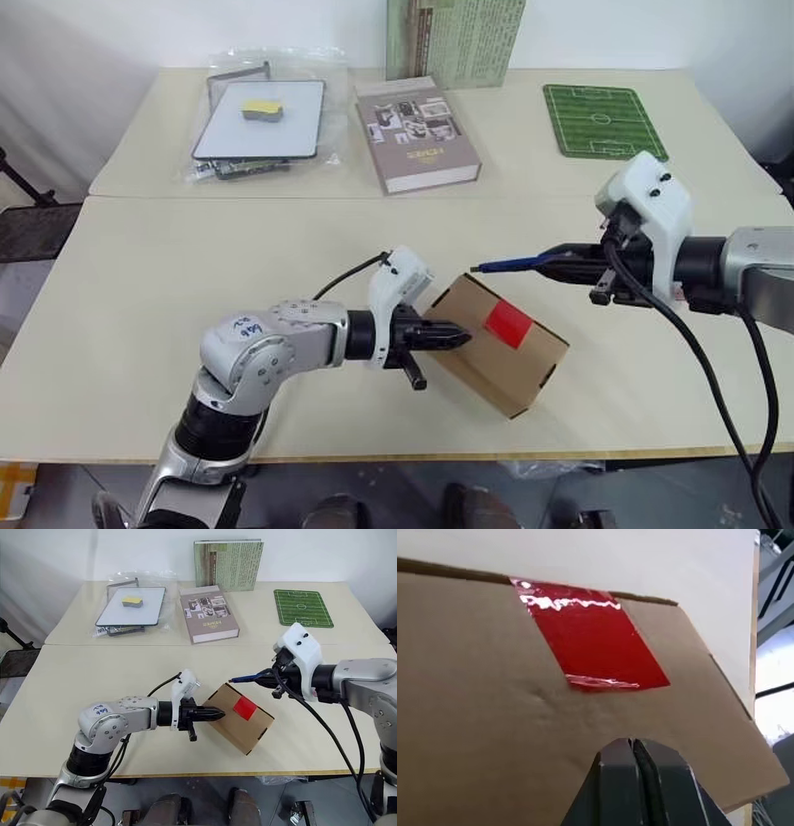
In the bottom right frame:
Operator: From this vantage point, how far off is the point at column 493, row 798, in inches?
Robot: 3.3 in
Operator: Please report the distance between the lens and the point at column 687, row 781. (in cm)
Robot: 6.9 cm
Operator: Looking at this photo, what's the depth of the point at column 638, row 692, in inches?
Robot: 5.3 in
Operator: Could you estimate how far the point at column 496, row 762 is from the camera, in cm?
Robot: 9.0 cm
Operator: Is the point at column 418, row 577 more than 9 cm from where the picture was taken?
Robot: yes
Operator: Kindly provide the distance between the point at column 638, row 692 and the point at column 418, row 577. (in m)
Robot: 0.071 m
